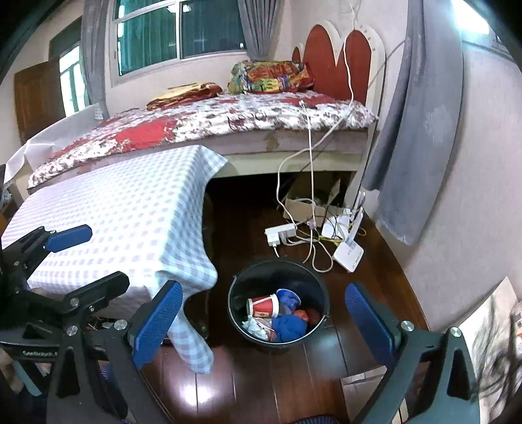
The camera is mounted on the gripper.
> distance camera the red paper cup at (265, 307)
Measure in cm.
About 52.9 cm
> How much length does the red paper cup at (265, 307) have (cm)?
About 9.1 cm
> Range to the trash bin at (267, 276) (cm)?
About 56.1 cm
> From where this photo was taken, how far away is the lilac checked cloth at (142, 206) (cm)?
About 38.4 cm
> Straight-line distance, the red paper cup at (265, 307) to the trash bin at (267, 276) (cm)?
About 9.0 cm
